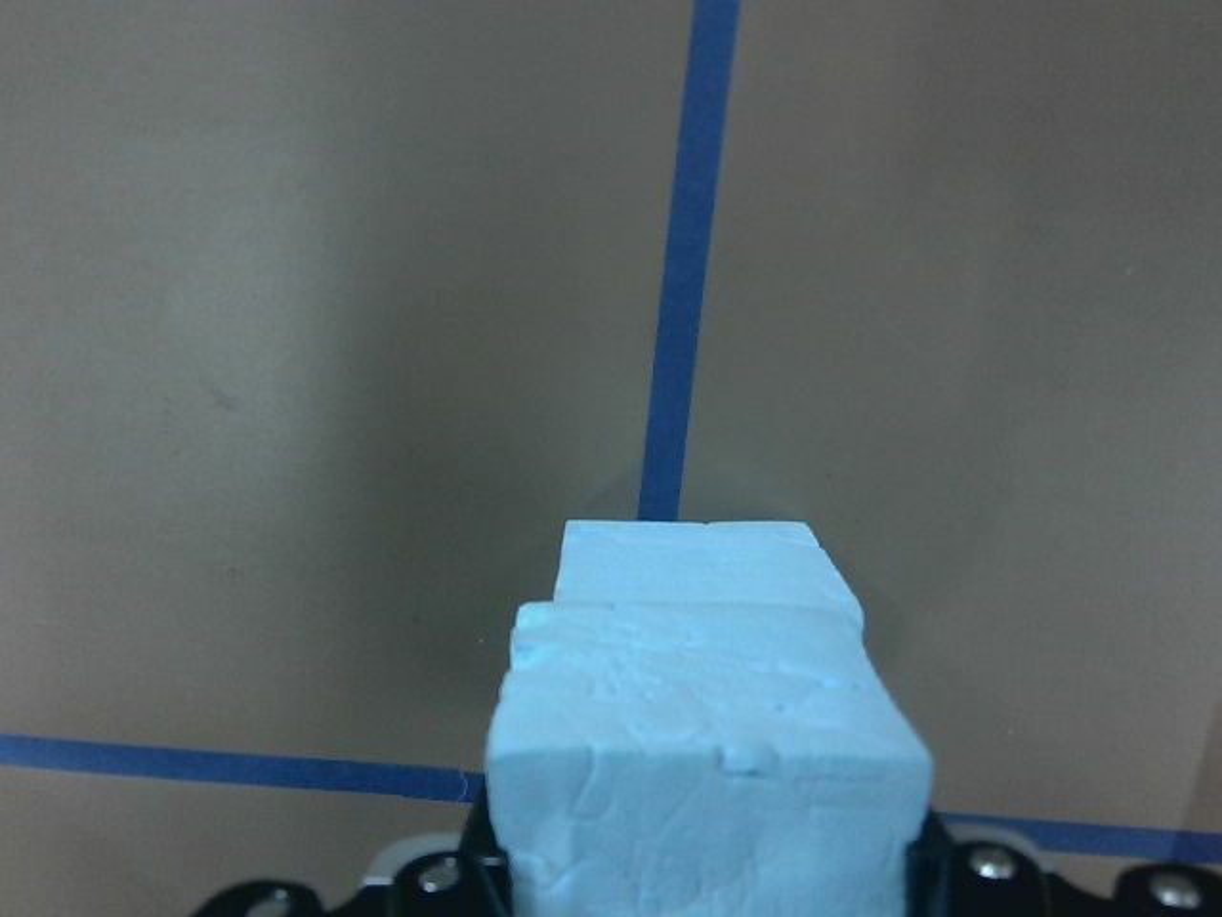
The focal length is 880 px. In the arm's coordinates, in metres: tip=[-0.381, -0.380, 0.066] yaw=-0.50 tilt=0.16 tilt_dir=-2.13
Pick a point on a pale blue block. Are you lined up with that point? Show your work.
Pale blue block: pixel (707, 765)
Where the gripper would land: (684, 778)
Error right in the image ≈ 0.001 m
Error up in the image ≈ 0.022 m
Image right, in the arm's axes = (cos(yaw), sin(yaw)) = (cos(-0.50), sin(-0.50)) = (0.878, -0.479)
Image up, in the arm's axes = (-sin(yaw), cos(yaw)) = (0.479, 0.878)
Move = error right × image right + error up × image up = 0.001 × (0.878, -0.479) + 0.022 × (0.479, 0.878) = (0.011, 0.019) m
Goal = tip + move = (-0.381, -0.380) + (0.011, 0.019) = (-0.370, -0.361) m
Distance to move = √(0.011² + 0.019²) = 0.022 m
Lined up (within 0.02 m)? 0.022 ≥ 0.02, so no
